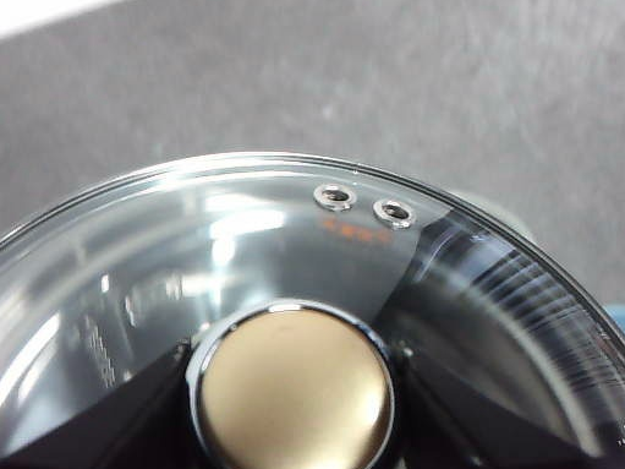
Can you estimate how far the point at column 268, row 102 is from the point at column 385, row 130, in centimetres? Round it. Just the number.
11
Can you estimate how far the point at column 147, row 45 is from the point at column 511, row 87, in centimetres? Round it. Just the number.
36
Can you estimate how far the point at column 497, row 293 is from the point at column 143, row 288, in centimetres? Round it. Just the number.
11
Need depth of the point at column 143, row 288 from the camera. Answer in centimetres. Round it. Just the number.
17
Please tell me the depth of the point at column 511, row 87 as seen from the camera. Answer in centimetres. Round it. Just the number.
55
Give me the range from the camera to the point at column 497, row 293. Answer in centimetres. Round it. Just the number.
17
